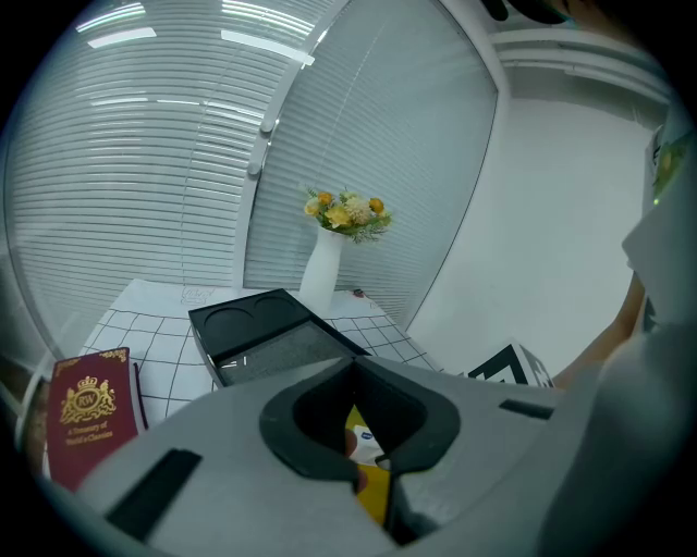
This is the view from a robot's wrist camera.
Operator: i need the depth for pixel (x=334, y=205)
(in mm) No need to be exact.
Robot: 360 mm
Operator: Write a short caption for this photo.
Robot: A gripper hovers near a table set with a vase of flowers and a classic-style book.
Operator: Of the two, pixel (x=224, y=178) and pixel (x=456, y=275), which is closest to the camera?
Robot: pixel (x=224, y=178)
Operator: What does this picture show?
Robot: A fisheye view past a gripper shows a table with a grid-patterned cover holding a maroon book, a black tray-like case and a white vase of yellow flowers, with window blinds behind.
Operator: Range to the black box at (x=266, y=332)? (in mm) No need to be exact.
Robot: 241 mm
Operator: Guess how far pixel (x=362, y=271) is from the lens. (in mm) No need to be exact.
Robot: 693 mm
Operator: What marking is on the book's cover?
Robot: A gold crest with a crown
